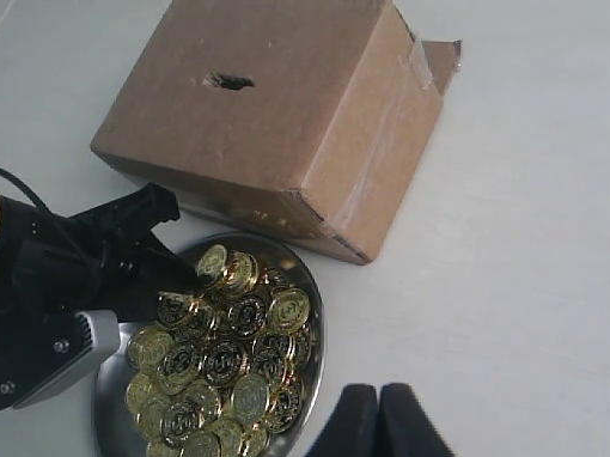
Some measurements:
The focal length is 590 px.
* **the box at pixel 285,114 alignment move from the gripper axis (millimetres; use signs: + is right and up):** -50, 33
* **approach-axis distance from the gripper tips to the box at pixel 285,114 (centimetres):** 26.0
